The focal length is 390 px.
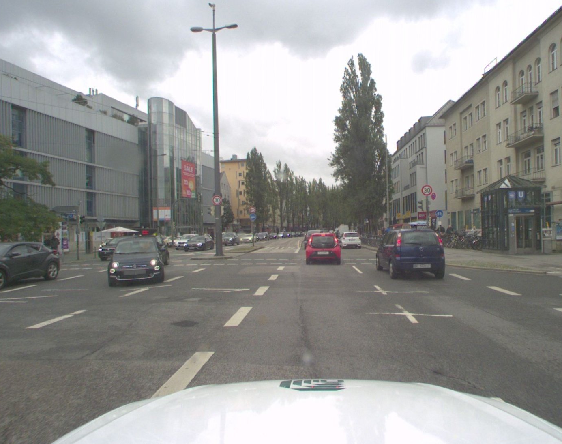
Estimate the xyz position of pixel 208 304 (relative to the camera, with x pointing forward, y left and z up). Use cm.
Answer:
(843, 150, -173)

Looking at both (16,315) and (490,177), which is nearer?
(16,315)

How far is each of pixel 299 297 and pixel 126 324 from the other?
12.3 feet

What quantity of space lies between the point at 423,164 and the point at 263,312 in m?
65.5

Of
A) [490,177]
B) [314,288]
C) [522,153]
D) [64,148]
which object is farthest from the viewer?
[64,148]

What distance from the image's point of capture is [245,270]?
1546 cm

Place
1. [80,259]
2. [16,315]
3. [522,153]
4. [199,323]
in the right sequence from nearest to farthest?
[199,323], [16,315], [80,259], [522,153]

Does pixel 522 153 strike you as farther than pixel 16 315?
Yes

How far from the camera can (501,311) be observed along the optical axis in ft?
22.8

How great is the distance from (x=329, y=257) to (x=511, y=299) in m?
9.83

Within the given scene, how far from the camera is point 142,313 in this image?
25.2 feet

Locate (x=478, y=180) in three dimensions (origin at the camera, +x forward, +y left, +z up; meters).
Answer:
(46.53, -24.25, 5.02)

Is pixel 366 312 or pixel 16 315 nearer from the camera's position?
pixel 366 312

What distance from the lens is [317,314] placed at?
23.6 feet

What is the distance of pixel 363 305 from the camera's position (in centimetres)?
789

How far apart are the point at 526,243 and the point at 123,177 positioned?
61516 millimetres

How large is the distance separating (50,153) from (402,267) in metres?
55.6

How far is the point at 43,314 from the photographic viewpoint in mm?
8295

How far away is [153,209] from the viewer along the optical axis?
2764 inches

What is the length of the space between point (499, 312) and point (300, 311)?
3.63 meters

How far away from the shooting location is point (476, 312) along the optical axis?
22.9 ft

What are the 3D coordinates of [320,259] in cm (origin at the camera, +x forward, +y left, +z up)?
(1772, -186, -167)

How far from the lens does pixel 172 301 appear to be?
9009 mm
